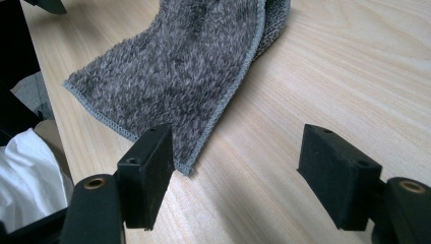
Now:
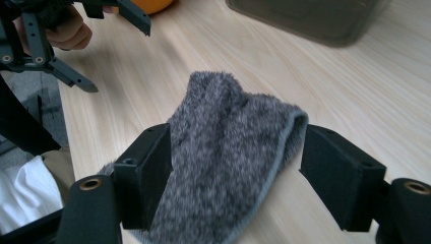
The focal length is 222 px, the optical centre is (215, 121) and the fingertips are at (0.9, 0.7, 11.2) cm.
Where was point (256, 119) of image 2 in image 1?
[233, 3]
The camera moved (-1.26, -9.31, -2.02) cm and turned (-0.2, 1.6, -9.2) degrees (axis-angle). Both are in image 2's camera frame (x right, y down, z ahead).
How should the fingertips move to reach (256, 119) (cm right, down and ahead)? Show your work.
In image 1: (233, 3)
Lens distortion: small
With the camera's turn undone = (233, 3) rotated by (0.2, -1.6, 9.2) degrees = (245, 6)
Parallax in y = 6 - 119 = -113 px
Pixels from centre = 6 - 121 = -115 px
Depth = (focal length * move down - pixels from centre * move ahead) / parallax = (222 * (-9.31) - (-115) * (-2.02)) / (-113) = (-2066.82 - 232.3) / (-113) = -2299.12 / (-113) = 20.3 cm
Right of the camera = (x - centre x) * depth / focal length = (256 - 215) * 20.3 / 222 = 3.7 cm
Down from the camera = (y - centre y) * depth / focal length = (119 - 121) * 20.3 / 222 = -0.2 cm
Offset = (right, down, depth) - fingertips = (3.7, -0.2, 20.3) - (0.9, 0.7, 11.2) = (2.8, -0.9, 9.1) cm
If I closed now, would that point be between the fingertips? no
